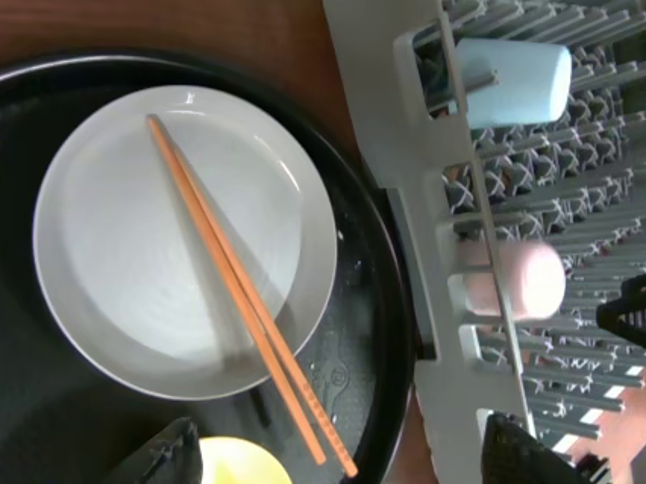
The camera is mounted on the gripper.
### How far should the hand move laterally to line up with the plate @ (140, 304) in centimetres?
Left: 12.0 cm.

### teleop check: sideways distance from claw to the wooden chopstick @ (187, 190) in centimetres?
Left: 9.6 cm.

### How far ahead of your fingertips is the plate @ (140, 304), counting only the way the gripper faces in centimetres?
Approx. 18.0 cm.

